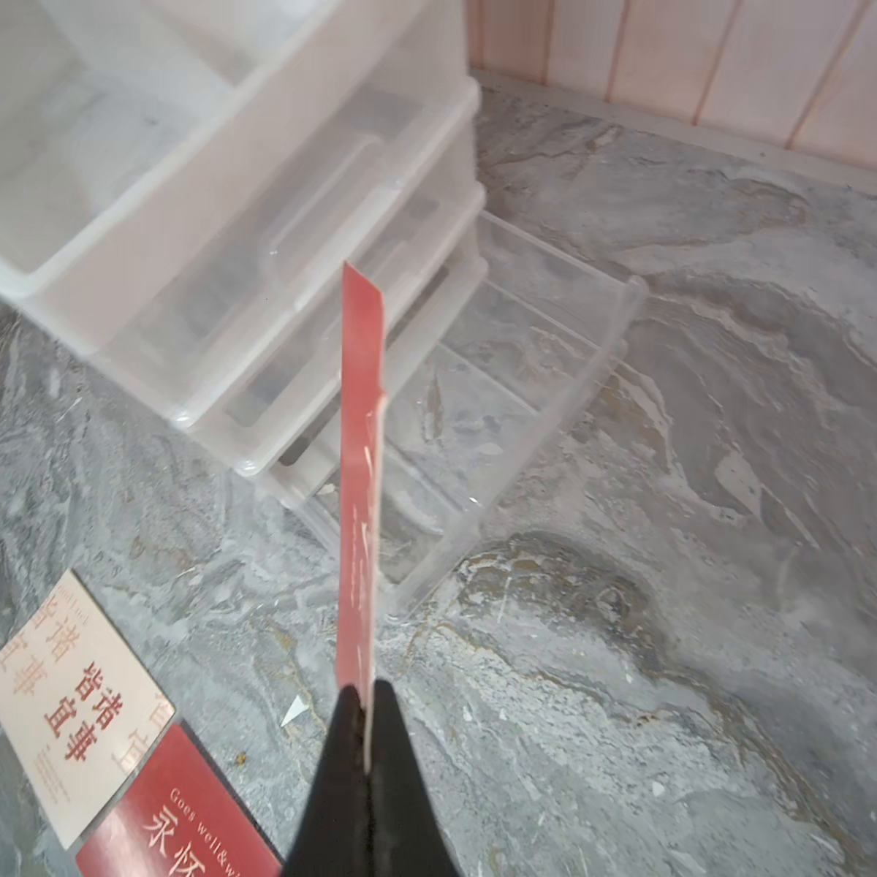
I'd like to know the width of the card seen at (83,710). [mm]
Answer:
Approximately 100mm.
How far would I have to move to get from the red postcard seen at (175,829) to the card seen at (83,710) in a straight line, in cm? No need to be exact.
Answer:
Roughly 10cm in a straight line.
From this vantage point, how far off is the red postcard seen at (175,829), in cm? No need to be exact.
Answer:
The depth is 30cm.
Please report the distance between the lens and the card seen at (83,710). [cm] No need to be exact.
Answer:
It's 34cm away.
